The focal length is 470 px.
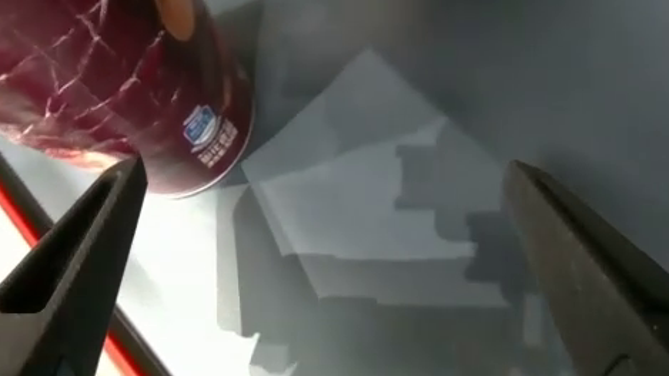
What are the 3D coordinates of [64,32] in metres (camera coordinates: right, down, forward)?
(-0.050, -0.029, 0.082)

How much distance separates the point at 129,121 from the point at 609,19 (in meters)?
0.197

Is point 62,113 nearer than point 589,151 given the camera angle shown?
Yes

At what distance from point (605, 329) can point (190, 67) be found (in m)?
0.112

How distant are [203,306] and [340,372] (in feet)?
0.187

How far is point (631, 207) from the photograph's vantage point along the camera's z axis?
18.8 cm

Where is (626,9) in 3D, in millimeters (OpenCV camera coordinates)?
(122, -75, 205)

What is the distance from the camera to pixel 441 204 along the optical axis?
0.187 m

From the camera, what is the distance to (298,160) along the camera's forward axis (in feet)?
0.621

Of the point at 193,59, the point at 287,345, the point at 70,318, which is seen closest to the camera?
the point at 70,318

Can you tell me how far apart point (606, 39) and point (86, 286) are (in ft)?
0.703

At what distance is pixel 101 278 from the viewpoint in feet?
0.297

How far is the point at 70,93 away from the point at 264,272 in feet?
0.340

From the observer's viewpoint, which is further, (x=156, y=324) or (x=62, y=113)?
(x=156, y=324)

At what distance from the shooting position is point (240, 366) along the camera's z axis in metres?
0.172

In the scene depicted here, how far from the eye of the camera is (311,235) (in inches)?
7.20

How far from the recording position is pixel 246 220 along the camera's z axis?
0.603ft

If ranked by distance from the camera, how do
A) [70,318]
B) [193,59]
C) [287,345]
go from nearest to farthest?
[70,318]
[193,59]
[287,345]

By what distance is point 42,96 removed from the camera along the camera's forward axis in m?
0.092

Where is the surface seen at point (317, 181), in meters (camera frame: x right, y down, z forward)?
(-0.007, -0.003, 0.188)

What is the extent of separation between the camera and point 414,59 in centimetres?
20.0

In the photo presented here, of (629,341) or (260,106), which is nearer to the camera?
(629,341)

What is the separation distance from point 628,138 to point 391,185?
9.5 centimetres
